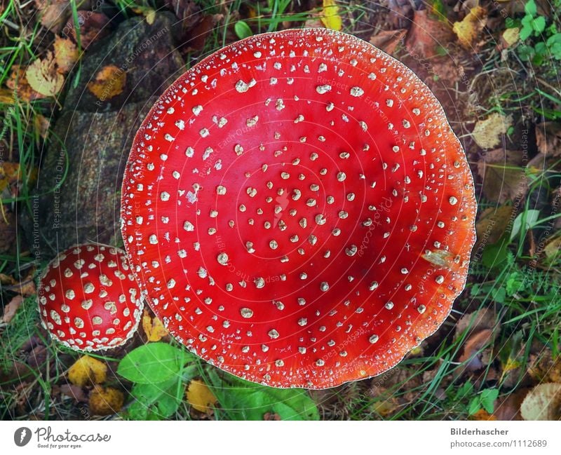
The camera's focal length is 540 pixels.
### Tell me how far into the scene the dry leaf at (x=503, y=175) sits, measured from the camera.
I'd say 33.8 cm.

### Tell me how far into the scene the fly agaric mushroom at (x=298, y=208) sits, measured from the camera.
I'd say 31.5 cm.

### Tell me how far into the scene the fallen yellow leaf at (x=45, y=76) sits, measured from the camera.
I'd say 33.1 cm.

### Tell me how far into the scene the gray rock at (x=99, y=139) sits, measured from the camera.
I'd say 33.7 cm.

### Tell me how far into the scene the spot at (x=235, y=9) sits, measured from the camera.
I'd say 33.1 cm.

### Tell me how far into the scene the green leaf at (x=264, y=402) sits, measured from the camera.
I'd say 34.6 cm.

